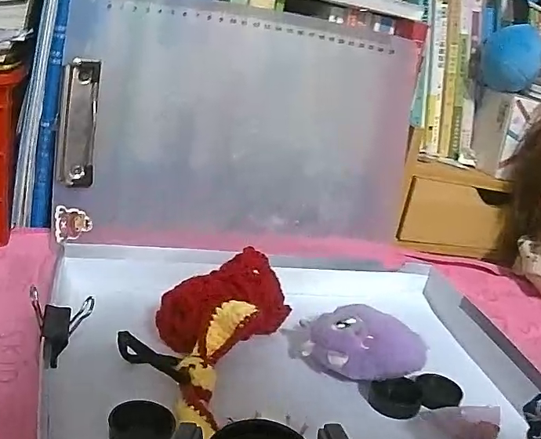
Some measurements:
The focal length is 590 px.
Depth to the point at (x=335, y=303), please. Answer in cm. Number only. 44.6
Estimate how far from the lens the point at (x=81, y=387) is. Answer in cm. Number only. 29.6
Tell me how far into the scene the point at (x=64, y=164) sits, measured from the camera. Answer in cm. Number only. 43.8
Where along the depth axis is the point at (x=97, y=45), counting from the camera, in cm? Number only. 43.4
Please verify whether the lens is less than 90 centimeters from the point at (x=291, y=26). yep
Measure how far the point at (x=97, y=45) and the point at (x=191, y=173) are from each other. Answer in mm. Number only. 136
